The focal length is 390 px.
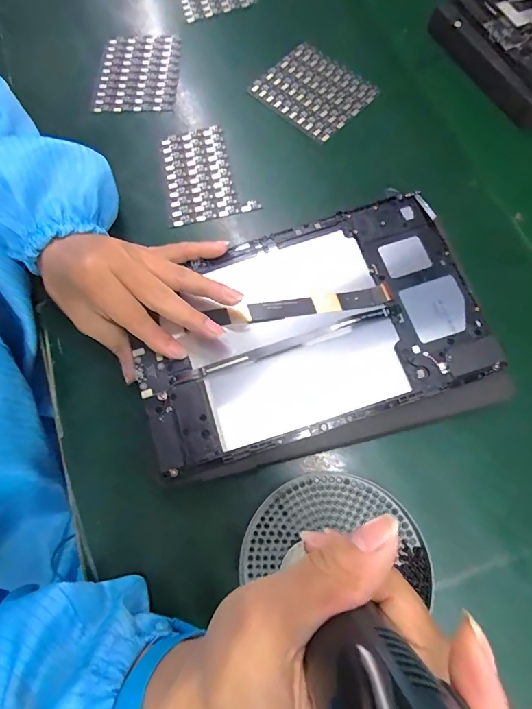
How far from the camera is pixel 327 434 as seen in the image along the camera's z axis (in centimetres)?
26.2

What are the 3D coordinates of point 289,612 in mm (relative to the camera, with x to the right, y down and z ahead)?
(8, 87, 132)

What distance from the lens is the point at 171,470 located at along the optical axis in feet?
0.836

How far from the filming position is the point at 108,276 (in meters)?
0.254

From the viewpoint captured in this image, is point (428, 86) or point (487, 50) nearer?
point (487, 50)

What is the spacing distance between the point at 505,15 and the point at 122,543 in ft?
1.802

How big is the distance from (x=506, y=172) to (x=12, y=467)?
1.519ft

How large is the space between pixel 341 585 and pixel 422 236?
0.244 meters

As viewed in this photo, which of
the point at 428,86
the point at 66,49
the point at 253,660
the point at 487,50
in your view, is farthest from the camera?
the point at 66,49

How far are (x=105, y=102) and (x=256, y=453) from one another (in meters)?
0.370

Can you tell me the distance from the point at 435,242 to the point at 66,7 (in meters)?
0.757

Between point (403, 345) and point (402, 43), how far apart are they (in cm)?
34.3

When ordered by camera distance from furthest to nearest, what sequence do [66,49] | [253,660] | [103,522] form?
1. [66,49]
2. [103,522]
3. [253,660]

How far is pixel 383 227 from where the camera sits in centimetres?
29.1

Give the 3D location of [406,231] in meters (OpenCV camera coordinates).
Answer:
(0.103, -0.091, 0.288)

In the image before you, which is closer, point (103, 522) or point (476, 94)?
point (103, 522)

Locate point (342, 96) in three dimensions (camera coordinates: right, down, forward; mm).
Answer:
(71, -240, 364)

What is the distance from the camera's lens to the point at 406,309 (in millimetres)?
274

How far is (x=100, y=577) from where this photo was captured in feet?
0.857

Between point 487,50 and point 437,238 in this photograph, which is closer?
point 437,238

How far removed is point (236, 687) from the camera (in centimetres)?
13.2

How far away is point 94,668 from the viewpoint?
7.54 inches

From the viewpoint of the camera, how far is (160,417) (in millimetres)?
266
